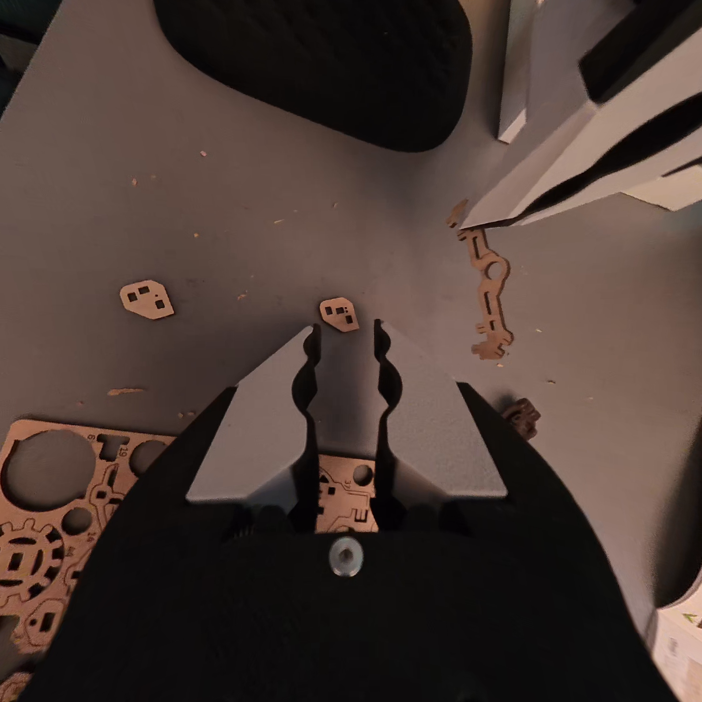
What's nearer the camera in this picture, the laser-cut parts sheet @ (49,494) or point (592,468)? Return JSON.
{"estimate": "laser-cut parts sheet @ (49,494)"}
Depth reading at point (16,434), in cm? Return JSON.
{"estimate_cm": 11.9}
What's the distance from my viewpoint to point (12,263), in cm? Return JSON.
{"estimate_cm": 12.9}
